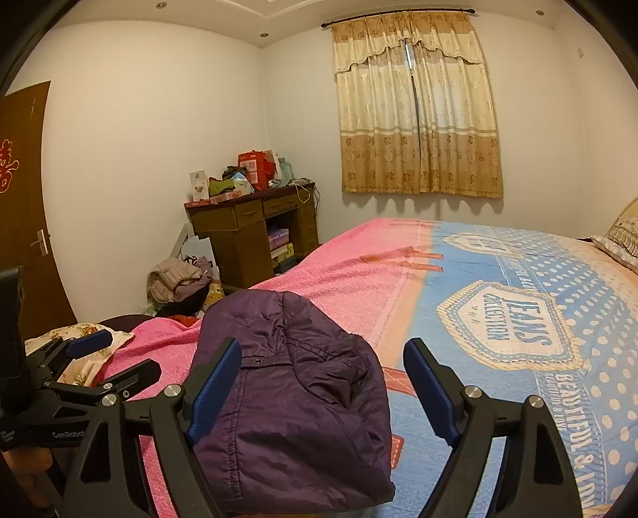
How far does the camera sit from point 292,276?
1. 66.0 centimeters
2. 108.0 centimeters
1. 66.0 centimeters
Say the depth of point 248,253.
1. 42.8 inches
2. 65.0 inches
2. 65.0 inches
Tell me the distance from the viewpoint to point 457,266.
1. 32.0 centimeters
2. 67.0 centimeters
2. 67.0 centimeters
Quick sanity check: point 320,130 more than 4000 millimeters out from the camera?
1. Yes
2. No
2. No
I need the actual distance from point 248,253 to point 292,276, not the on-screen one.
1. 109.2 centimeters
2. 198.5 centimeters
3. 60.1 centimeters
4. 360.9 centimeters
1. 109.2 centimeters
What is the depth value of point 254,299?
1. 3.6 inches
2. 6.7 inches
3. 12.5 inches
3. 12.5 inches
